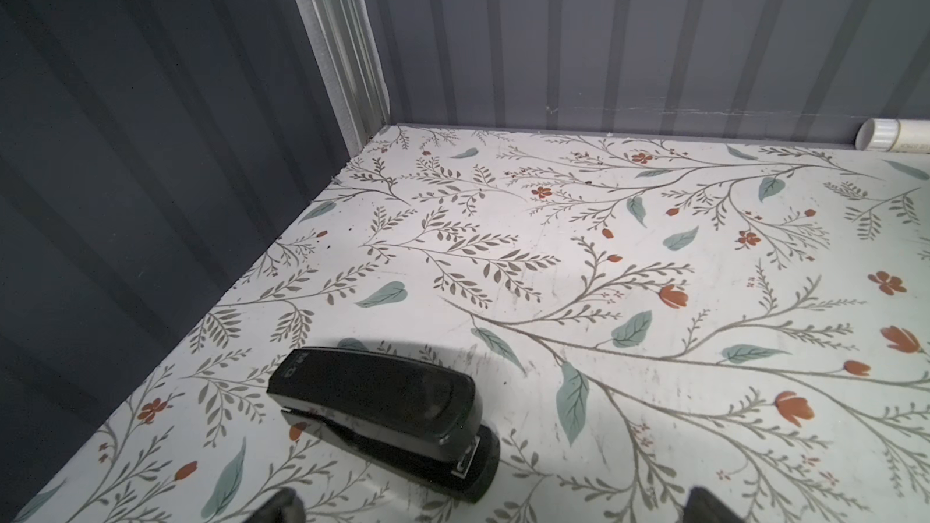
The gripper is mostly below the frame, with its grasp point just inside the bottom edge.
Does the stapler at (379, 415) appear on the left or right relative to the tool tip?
left
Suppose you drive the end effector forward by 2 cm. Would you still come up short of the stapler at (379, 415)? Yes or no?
yes
